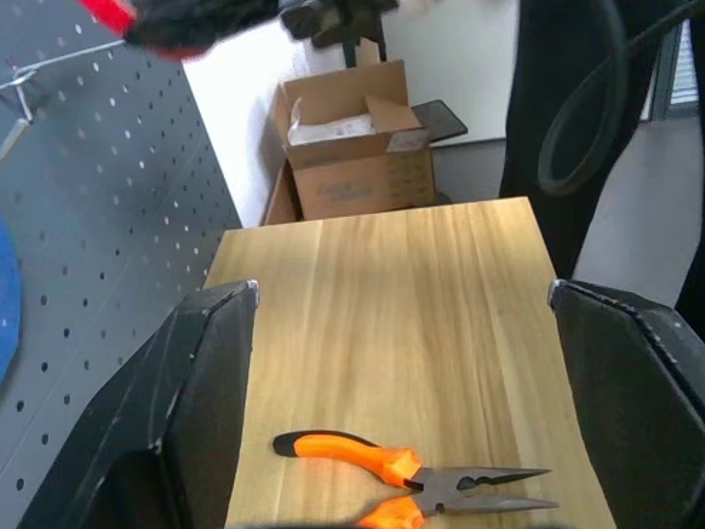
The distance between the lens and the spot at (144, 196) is 16.1 inches.
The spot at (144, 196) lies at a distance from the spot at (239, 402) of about 13.8 inches.
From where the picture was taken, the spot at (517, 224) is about 19.0 inches away.
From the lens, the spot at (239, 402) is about 3.6 inches away.
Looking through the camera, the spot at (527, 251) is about 17.8 inches away.
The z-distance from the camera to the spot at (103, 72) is 14.4 inches.
